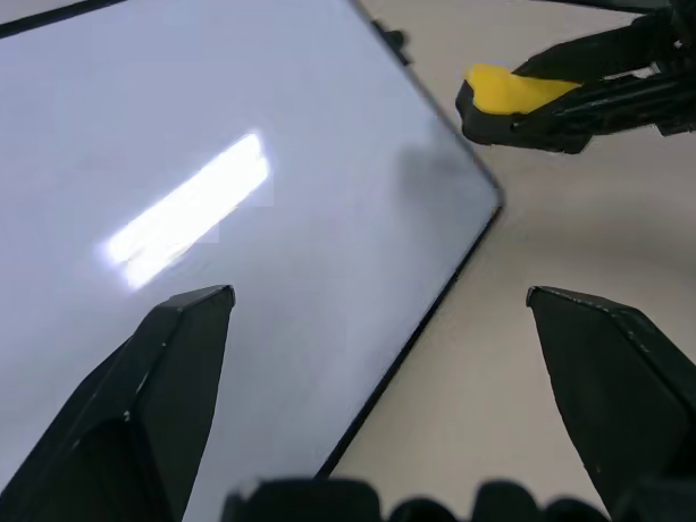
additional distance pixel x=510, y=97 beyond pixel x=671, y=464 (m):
0.14
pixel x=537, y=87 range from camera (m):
0.21
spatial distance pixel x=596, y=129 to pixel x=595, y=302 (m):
0.15
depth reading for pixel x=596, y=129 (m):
0.20
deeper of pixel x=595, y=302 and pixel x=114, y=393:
pixel x=595, y=302
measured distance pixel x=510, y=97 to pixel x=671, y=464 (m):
0.18
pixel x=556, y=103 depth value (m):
0.19
